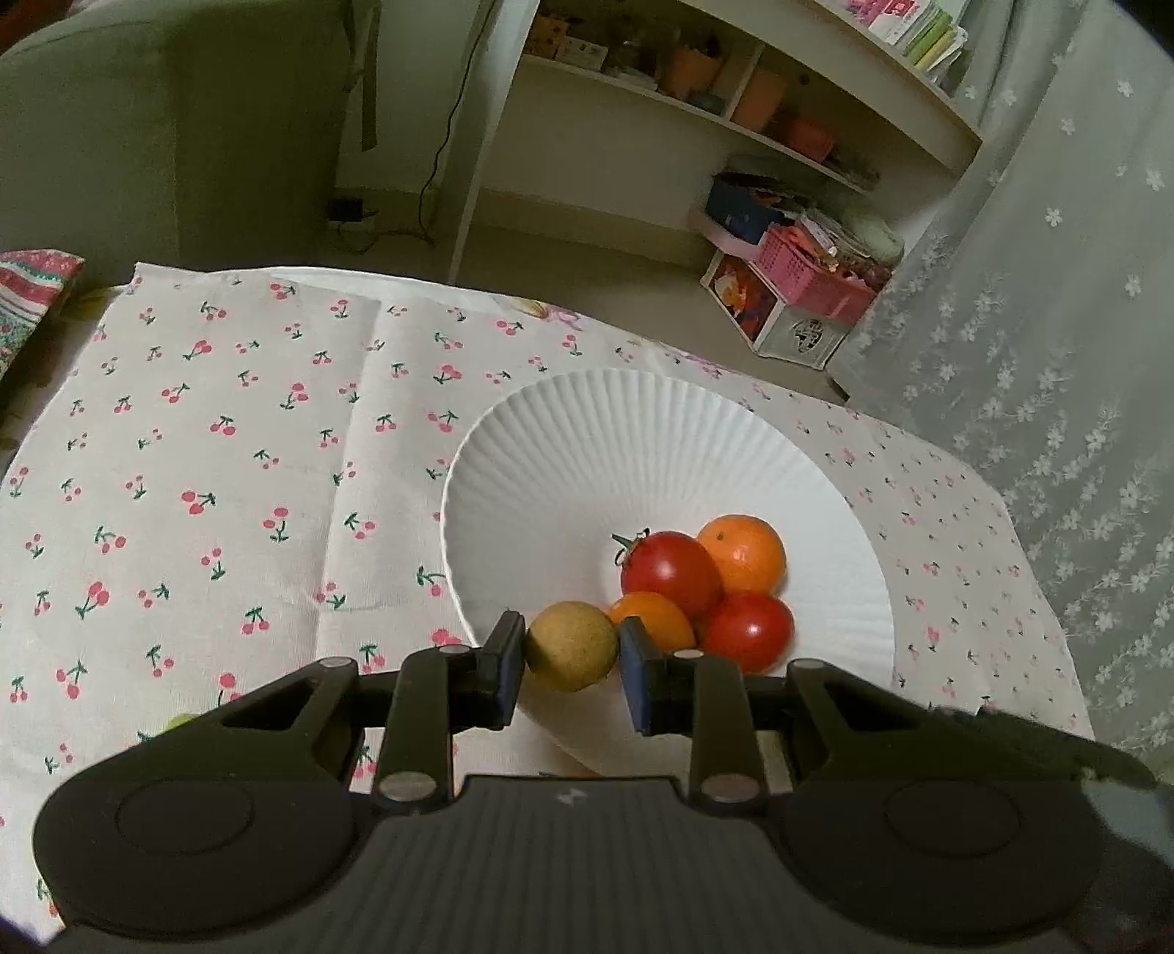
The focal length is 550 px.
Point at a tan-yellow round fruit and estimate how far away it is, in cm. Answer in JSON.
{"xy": [574, 645], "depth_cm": 13.8}
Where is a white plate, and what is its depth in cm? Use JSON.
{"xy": [559, 440], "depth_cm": 24.4}
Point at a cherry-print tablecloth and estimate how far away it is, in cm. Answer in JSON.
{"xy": [219, 478], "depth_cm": 20.9}
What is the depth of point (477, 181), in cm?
70.9
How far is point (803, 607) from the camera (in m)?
0.241
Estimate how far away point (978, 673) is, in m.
0.284
